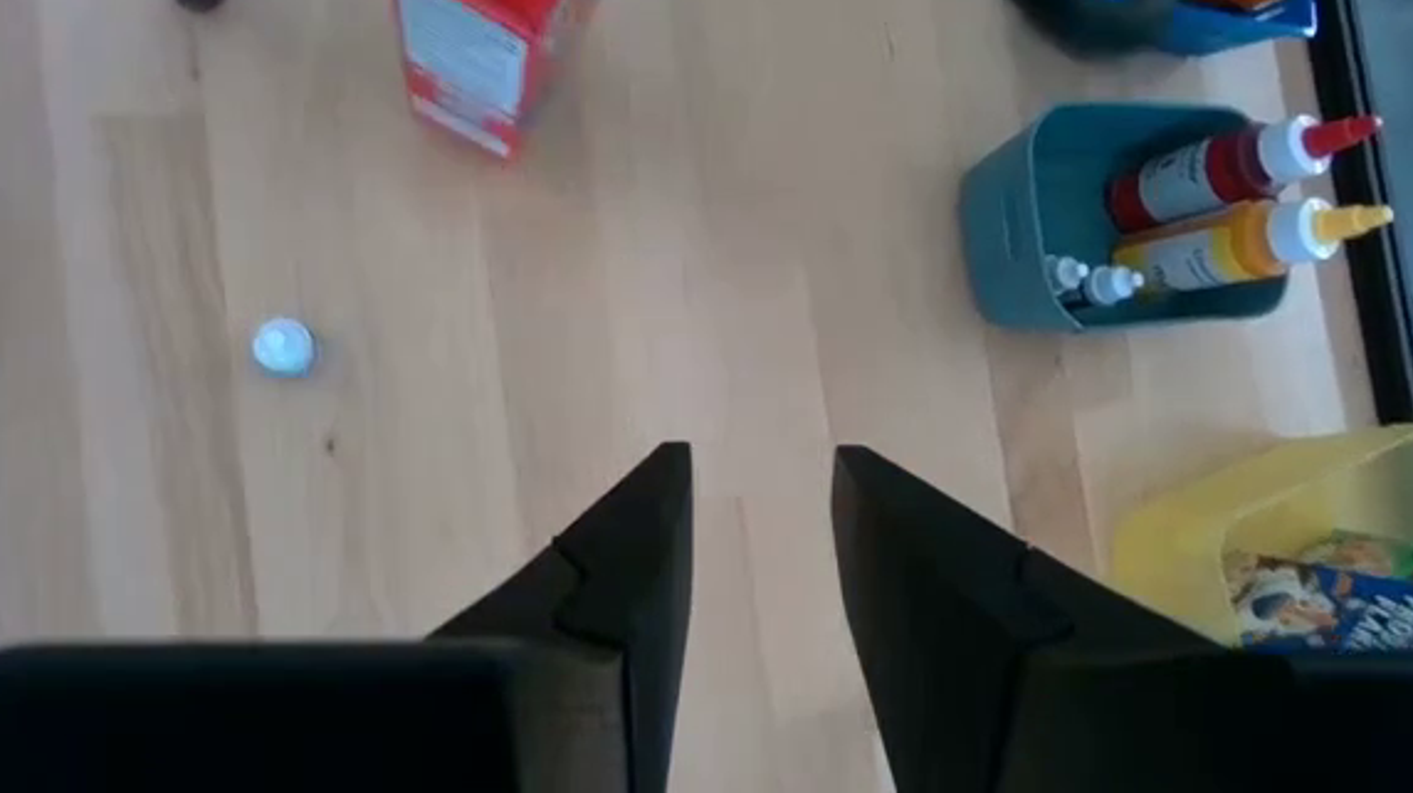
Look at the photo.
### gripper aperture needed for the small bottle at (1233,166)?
0.033 meters.

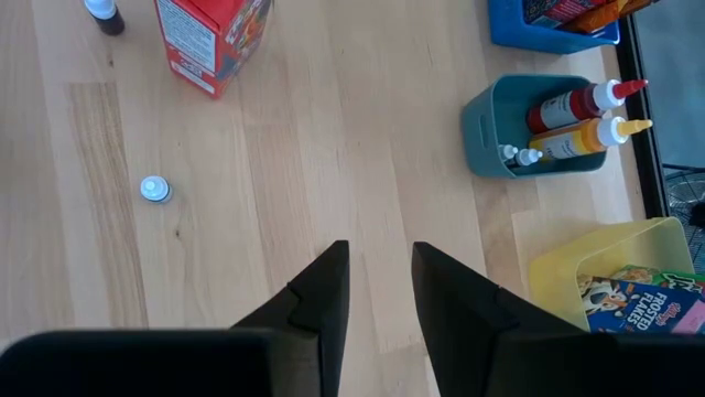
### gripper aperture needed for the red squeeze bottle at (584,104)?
0.031 meters.

